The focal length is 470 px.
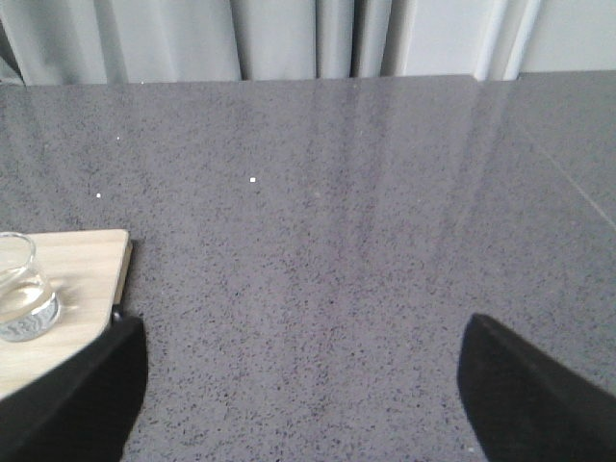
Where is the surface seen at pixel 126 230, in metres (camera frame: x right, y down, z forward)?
(-0.169, 0.009, 0.431)

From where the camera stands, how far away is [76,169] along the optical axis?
0.50m

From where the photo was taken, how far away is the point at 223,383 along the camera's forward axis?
0.32 m

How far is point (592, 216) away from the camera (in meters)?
0.47

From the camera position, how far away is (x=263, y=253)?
1.361 feet

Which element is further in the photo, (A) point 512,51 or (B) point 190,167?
(A) point 512,51

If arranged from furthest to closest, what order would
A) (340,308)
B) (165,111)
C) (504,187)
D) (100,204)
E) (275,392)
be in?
(165,111) > (504,187) > (100,204) > (340,308) > (275,392)

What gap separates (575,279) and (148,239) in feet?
1.22

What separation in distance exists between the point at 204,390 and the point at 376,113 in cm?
42.5

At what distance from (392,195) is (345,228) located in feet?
0.24

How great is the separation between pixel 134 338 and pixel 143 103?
0.57 metres

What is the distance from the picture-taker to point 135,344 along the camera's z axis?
0.348 feet

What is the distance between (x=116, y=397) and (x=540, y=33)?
77.1cm

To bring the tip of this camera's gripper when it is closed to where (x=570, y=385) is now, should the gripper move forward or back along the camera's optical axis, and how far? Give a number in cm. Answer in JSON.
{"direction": "back", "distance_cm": 3.4}

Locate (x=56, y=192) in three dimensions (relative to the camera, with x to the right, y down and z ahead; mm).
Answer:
(-252, -27, 468)

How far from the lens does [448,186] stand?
1.643 feet

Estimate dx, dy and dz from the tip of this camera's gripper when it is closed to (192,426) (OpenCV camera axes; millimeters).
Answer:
(-76, 97, 180)

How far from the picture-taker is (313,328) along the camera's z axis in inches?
14.01

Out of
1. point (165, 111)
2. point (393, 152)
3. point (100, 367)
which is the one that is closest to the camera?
point (100, 367)

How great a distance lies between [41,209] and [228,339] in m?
0.24

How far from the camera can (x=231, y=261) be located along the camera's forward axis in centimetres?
40.7

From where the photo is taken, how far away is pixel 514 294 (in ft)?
1.28

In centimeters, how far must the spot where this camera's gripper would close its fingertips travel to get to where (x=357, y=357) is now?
23.4

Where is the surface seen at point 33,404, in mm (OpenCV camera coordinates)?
(-45, 30, 76)

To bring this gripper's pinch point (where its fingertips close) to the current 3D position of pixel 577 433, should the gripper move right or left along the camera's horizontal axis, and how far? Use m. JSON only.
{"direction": "right", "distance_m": 0.040}

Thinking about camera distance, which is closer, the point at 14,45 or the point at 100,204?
the point at 100,204

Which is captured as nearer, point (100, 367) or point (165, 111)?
point (100, 367)
